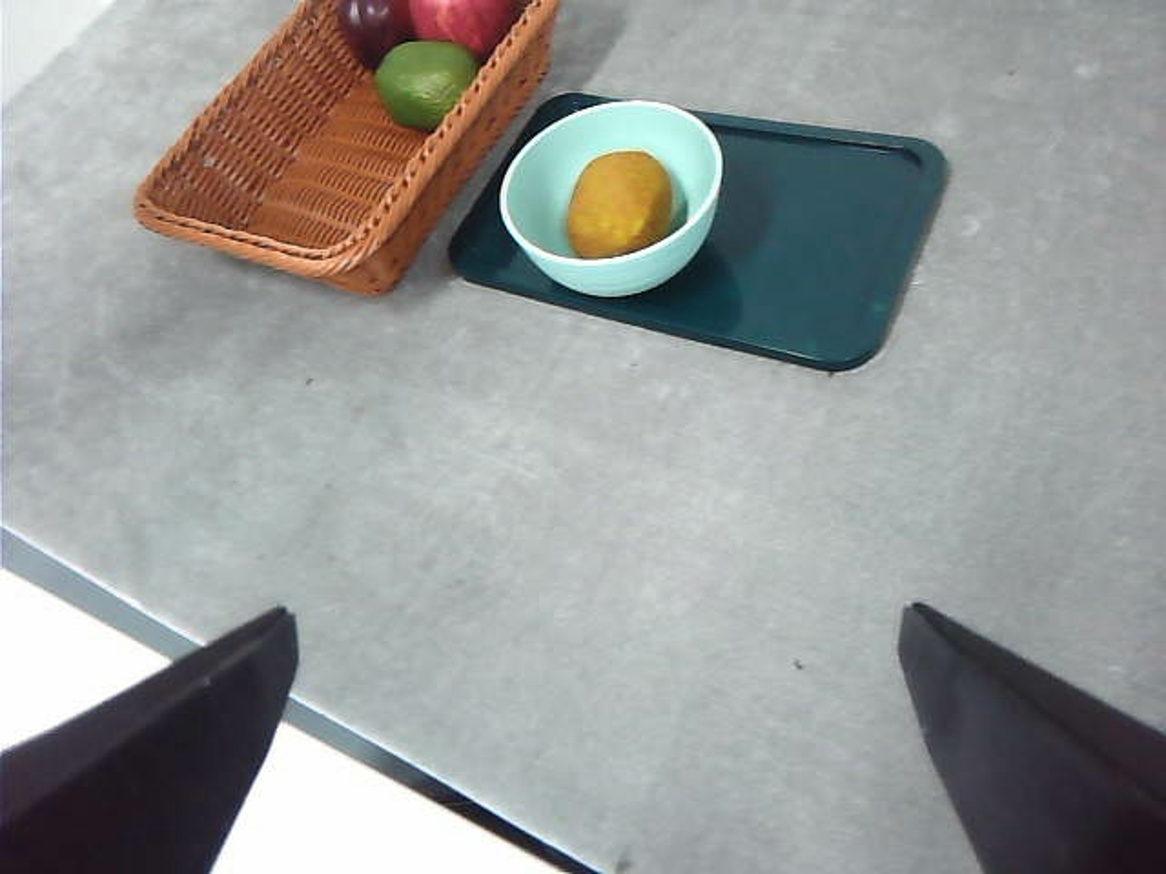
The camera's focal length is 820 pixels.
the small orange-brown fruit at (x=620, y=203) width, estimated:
6 centimetres.
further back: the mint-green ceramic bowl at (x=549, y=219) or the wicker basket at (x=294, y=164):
The wicker basket.
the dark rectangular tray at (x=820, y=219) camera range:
47 centimetres.
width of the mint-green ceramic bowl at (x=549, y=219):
12 centimetres.
